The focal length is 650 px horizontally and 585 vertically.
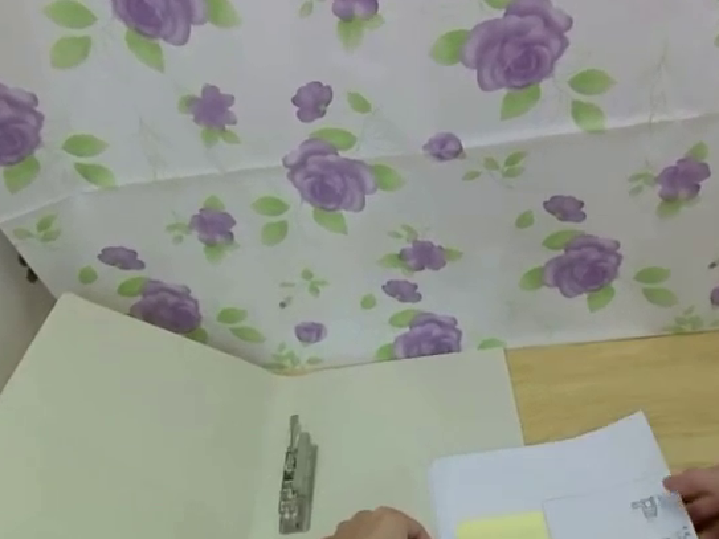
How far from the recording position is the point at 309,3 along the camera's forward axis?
1.662 ft

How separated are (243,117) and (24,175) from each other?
20.3 centimetres

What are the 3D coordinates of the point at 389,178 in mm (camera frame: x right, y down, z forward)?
(29, -94, 605)

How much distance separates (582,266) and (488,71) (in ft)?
0.833

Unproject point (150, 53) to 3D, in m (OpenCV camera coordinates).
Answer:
(-0.171, -0.199, 0.560)

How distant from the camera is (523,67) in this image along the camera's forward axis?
20.50 inches

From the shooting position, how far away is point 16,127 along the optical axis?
581mm

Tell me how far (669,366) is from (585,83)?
0.352 meters

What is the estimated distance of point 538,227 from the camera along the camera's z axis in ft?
2.062

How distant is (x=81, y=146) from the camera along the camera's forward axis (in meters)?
0.610

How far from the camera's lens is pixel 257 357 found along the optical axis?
77.1cm

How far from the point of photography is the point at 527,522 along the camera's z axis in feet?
1.820

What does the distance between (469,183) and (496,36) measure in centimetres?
15.0

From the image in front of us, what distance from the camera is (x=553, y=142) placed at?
1.845 ft

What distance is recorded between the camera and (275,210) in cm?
64.3

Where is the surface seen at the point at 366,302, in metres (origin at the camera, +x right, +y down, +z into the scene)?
(0.009, 0.040, 0.711)
